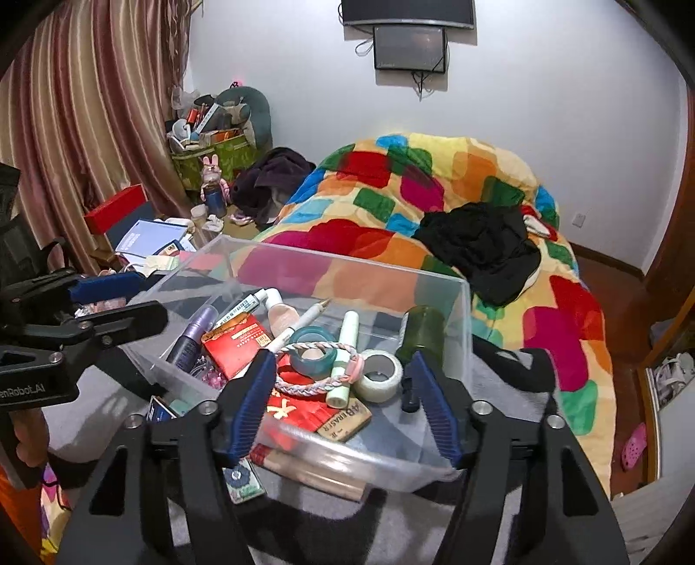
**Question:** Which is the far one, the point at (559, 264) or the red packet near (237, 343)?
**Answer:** point at (559, 264)

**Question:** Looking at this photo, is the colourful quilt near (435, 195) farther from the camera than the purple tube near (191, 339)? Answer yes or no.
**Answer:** yes

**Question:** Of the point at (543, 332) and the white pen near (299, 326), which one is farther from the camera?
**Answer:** point at (543, 332)

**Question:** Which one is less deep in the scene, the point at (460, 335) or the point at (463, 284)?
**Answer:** point at (460, 335)

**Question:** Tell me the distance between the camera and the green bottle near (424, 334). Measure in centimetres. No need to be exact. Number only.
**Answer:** 21

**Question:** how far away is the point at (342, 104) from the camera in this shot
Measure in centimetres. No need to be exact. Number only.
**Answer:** 139

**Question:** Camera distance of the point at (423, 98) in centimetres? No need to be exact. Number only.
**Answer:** 121

